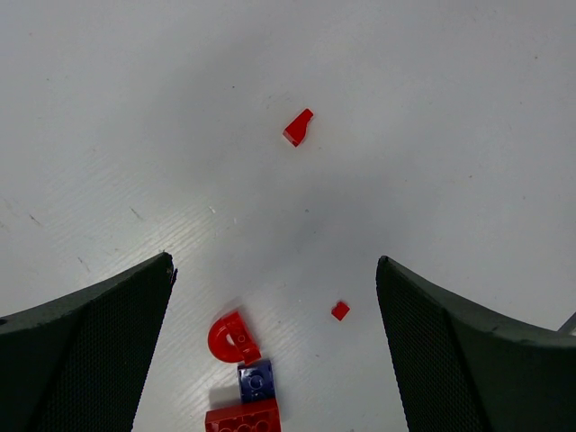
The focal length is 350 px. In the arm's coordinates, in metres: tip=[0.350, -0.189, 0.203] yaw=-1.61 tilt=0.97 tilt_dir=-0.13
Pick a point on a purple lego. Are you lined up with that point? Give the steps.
Purple lego: pixel (255, 377)
Going straight down, the gripper lands at: (254, 252)
Error right in the image ≈ 0.003 m
Error up in the image ≈ -0.115 m
Image right, in the arm's axes = (cos(yaw), sin(yaw)) = (cos(-1.61), sin(-1.61)) = (-0.039, -0.999)
Image up, in the arm's axes = (-sin(yaw), cos(yaw)) = (0.999, -0.039)
Move = error right * image right + error up * image up = 0.003 * (-0.039, -0.999) + (-0.115) * (0.999, -0.039) = (-0.115, 0.001) m
Goal = tip + move = (0.350, -0.189) + (-0.115, 0.001) = (0.235, -0.188) m
Length of the move = sqrt((-0.115)^2 + 0.001^2) = 0.115 m
Lined up (within 0.02 m)? 0.115 >= 0.02, so no
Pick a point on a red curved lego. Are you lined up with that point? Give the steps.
Red curved lego: pixel (243, 348)
Going straight down, the gripper lands at: (254, 252)
Error right in the image ≈ -0.009 m
Error up in the image ≈ -0.086 m
Image right, in the arm's axes = (cos(yaw), sin(yaw)) = (cos(-1.61), sin(-1.61)) = (-0.039, -0.999)
Image up, in the arm's axes = (-sin(yaw), cos(yaw)) = (0.999, -0.039)
Move = error right * image right + error up * image up = -0.009 * (-0.039, -0.999) + (-0.086) * (0.999, -0.039) = (-0.086, 0.012) m
Goal = tip + move = (0.350, -0.189) + (-0.086, 0.012) = (0.264, -0.177) m
Length of the move = sqrt((-0.086)^2 + 0.012^2) = 0.087 m
Lined up (within 0.02 m)? 0.087 >= 0.02, so no
